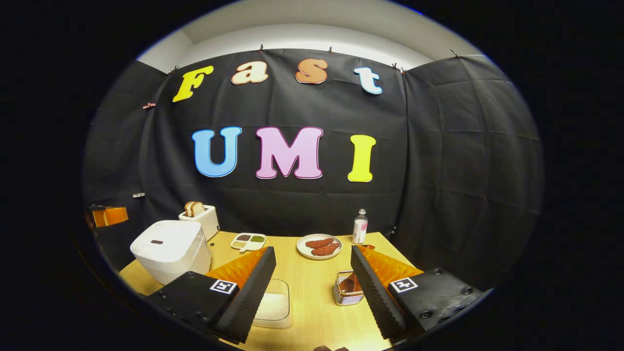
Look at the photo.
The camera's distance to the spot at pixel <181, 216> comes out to 0.515 meters.
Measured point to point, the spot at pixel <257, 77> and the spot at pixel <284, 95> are 0.247 meters apart.
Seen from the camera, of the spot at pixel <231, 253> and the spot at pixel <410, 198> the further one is the spot at pixel <410, 198>.
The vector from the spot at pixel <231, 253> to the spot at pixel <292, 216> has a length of 0.420 meters.
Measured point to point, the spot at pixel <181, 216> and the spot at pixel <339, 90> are 1.178 meters apart.
